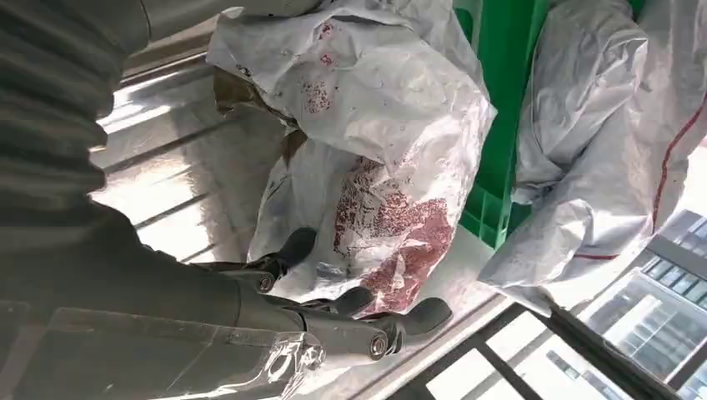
what depth is point (671, 141) at
Answer in centimeters. Format: JSON
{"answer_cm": 28.5}
